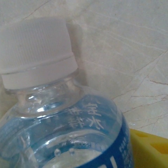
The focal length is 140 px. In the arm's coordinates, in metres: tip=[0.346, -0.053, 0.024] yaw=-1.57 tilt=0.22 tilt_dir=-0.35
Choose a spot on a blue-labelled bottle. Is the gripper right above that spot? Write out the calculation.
Blue-labelled bottle: at (60, 133)
Spot straight below the gripper: (66, 126)
Gap right in the image ≈ -0.005 m
Gap up in the image ≈ 0.018 m, ignoring height (the point only appears below the landing spot because of the viewpoint)
Image right, in the arm's axes = (cos(yaw), sin(yaw)) = (cos(-1.57), sin(-1.57)) = (0.001, -1.000)
Image up, in the arm's axes = (-sin(yaw), cos(yaw)) = (1.000, 0.001)
Move = gap right × image right + gap up × image up = -0.005 × (0.001, -1.000) + 0.018 × (1.000, 0.001) = (0.018, 0.005) m
Target = tip + move = (0.346, -0.053) + (0.018, 0.005) = (0.364, -0.048) m
Distance to move = √(0.018² + 0.005²) = 0.019 m
Lined up (within 0.02 m)? 0.019 < 0.02, so yes
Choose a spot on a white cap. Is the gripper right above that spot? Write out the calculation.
White cap: at (34, 52)
Spot straight below the gripper: (66, 126)
Gap right in the image ≈ -0.018 m
Gap up in the image ≈ 0.056 m
Image right, in the arm's axes = (cos(yaw), sin(yaw)) = (cos(-1.57), sin(-1.57)) = (0.001, -1.000)
Image up, in the arm's axes = (-sin(yaw), cos(yaw)) = (1.000, 0.001)
Move = gap right × image right + gap up × image up = -0.018 × (0.001, -1.000) + 0.056 × (1.000, 0.001) = (0.056, 0.018) m
Target = tip + move = (0.346, -0.053) + (0.056, 0.018) = (0.402, -0.035) m
Distance to move = √(0.056² + 0.018²) = 0.059 m
Lined up (within 0.02 m)? 0.059 ≥ 0.02, so no
